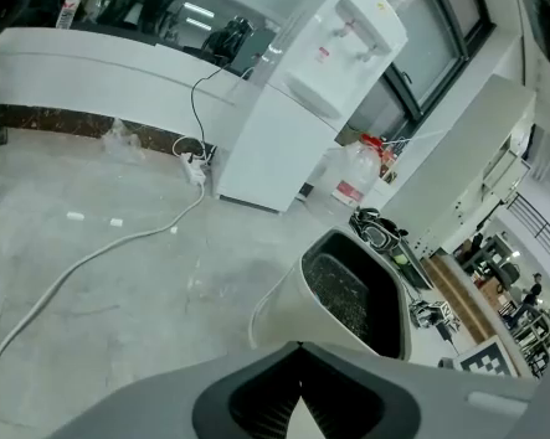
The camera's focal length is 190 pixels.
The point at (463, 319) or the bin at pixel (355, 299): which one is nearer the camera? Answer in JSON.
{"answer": "bin at pixel (355, 299)"}

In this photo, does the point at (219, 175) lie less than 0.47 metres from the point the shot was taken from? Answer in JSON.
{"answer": false}

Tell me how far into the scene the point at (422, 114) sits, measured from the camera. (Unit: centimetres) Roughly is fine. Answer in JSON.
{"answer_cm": 132}

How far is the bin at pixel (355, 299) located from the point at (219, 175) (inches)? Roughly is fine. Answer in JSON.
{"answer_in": 23}

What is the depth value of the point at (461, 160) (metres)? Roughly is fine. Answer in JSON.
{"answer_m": 1.03}

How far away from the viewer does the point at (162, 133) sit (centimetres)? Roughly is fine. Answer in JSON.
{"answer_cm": 71}

